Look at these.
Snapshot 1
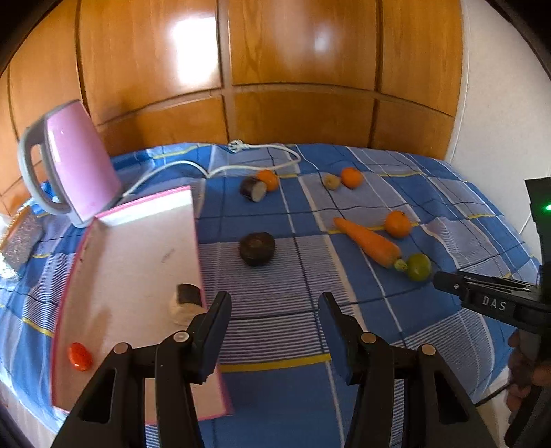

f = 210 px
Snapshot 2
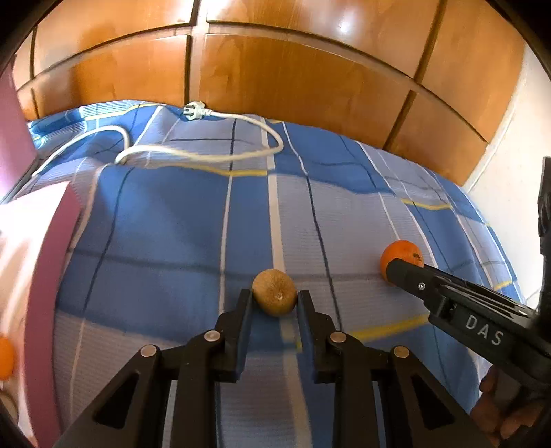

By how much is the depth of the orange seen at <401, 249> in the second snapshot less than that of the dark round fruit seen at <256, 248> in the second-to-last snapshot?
80 mm

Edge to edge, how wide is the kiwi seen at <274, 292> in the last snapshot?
23 mm

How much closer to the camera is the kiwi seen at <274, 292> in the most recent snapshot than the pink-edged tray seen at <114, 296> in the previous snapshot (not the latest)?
77 mm

